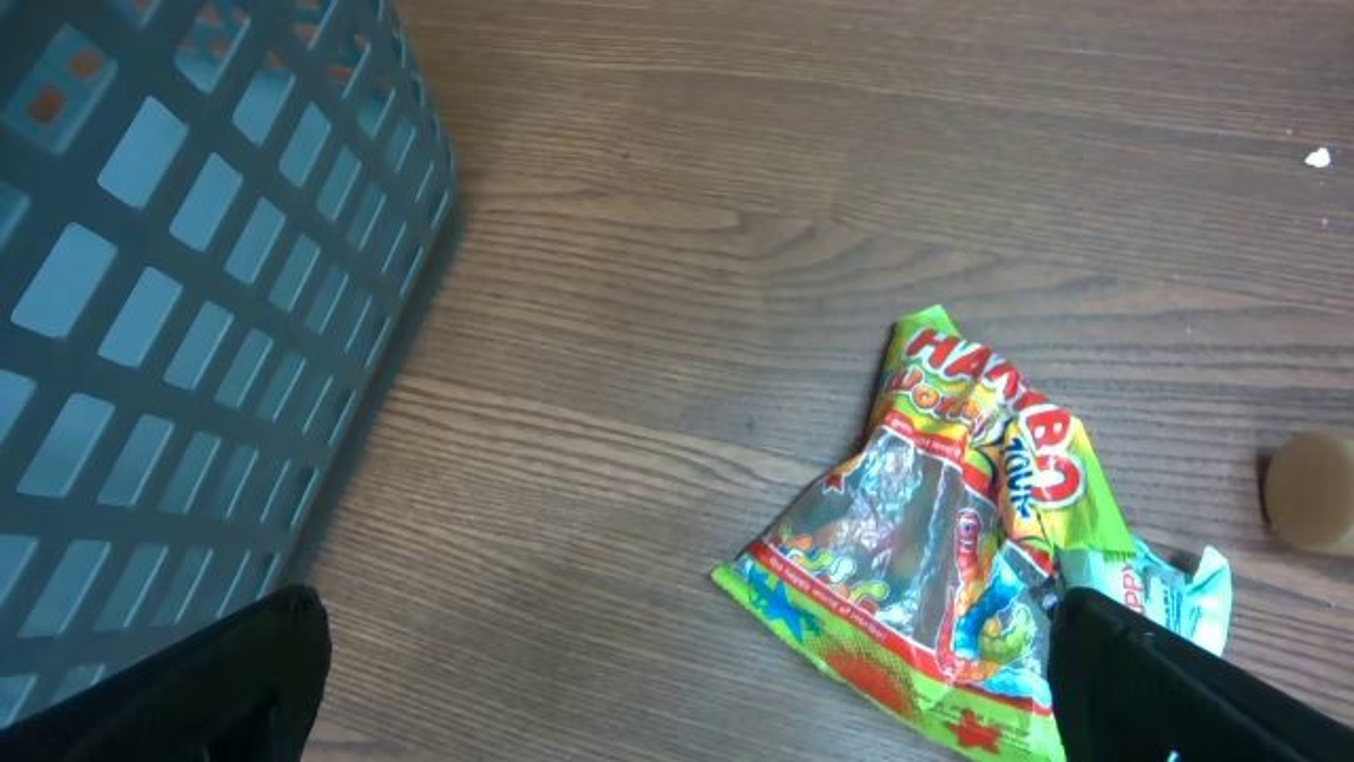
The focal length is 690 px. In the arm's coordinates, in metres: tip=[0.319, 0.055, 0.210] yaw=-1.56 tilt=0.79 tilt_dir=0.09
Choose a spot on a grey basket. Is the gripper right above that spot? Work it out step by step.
Grey basket: at (233, 212)
Going straight down, the gripper lands at: (716, 624)
Error right in the image ≈ -0.140 m
Error up in the image ≈ 0.115 m
Image right, in the arm's axes = (cos(yaw), sin(yaw)) = (cos(-1.56), sin(-1.56)) = (0.011, -1.000)
Image up, in the arm's axes = (-sin(yaw), cos(yaw)) = (1.000, 0.011)
Move = error right * image right + error up * image up = -0.140 * (0.011, -1.000) + 0.115 * (1.000, 0.011) = (0.113, 0.141) m
Target = tip + move = (0.319, 0.055) + (0.113, 0.141) = (0.432, 0.196) m
Length of the move = sqrt(0.113^2 + 0.141^2) = 0.181 m
Lined up (within 0.02 m)? 0.181 >= 0.02, so no
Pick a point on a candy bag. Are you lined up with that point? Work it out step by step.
Candy bag: at (895, 574)
Going straight down, the gripper lands at: (716, 624)
Error right in the image ≈ 0.070 m
Error up in the image ≈ 0.019 m
Image right, in the arm's axes = (cos(yaw), sin(yaw)) = (cos(-1.56), sin(-1.56)) = (0.011, -1.000)
Image up, in the arm's axes = (-sin(yaw), cos(yaw)) = (1.000, 0.011)
Move = error right * image right + error up * image up = 0.070 * (0.011, -1.000) + 0.019 * (1.000, 0.011) = (0.020, -0.070) m
Target = tip + move = (0.319, 0.055) + (0.020, -0.070) = (0.339, -0.015) m
Length of the move = sqrt(0.020^2 + (-0.070)^2) = 0.073 m
Lined up (within 0.02 m)? 0.073 >= 0.02, so no
